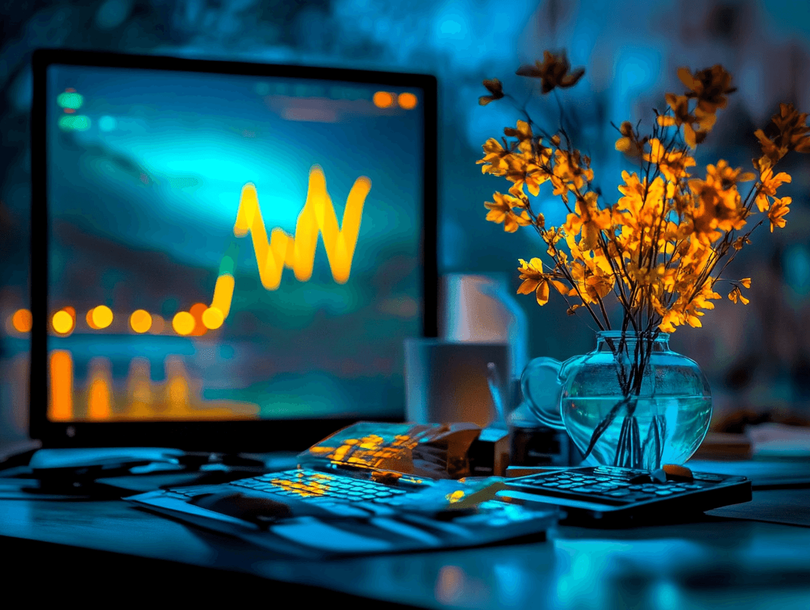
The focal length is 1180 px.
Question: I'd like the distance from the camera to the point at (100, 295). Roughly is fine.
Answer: approx. 1.3 m

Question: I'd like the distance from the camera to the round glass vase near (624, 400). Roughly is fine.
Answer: approx. 0.9 m

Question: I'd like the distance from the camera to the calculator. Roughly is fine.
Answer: approx. 0.9 m

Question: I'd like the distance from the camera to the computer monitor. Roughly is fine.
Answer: approx. 1.3 m

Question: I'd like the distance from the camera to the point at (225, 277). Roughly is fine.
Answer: approx. 1.3 m

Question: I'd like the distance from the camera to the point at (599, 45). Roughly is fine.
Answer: approx. 1.4 m

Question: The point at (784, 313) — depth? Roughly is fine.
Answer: approx. 1.4 m

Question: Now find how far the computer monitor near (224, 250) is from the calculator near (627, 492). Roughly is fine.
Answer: approx. 0.6 m

